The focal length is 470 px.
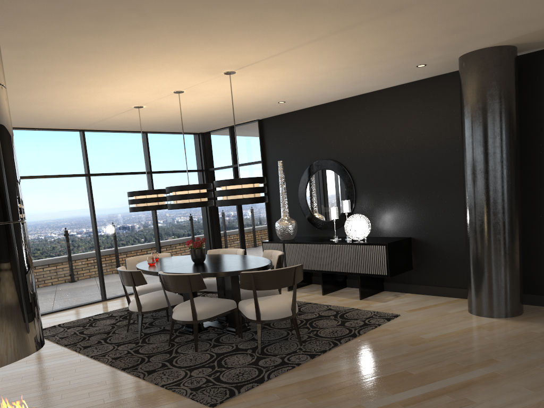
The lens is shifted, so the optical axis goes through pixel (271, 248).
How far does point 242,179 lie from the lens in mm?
4558

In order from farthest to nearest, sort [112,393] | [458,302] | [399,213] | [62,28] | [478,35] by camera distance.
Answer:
[399,213]
[458,302]
[478,35]
[112,393]
[62,28]

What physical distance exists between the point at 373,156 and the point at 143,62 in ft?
11.3

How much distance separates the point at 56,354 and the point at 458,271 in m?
4.78

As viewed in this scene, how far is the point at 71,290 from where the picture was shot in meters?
7.28

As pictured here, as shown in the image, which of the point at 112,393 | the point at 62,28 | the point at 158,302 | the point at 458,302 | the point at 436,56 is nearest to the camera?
the point at 62,28

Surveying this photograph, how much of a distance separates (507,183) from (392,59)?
1.70 meters

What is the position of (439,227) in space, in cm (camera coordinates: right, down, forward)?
(212, -27, 592)

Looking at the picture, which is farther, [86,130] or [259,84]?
[86,130]

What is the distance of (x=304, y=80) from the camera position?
17.5ft

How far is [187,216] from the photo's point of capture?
8.75m

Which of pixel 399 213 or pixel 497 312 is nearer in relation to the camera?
pixel 497 312

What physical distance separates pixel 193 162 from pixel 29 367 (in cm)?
507

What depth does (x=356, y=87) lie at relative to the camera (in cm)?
595

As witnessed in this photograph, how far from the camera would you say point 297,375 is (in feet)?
12.7

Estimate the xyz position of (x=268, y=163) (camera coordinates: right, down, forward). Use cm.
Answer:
(-7, -143, 785)

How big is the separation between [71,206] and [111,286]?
1439mm

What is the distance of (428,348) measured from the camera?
422 cm

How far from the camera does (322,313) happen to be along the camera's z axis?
18.6 feet

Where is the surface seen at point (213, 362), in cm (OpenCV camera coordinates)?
(-54, 104, 431)

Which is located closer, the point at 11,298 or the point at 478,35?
the point at 11,298

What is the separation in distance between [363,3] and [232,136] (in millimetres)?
5302

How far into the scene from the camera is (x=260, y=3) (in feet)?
10.0
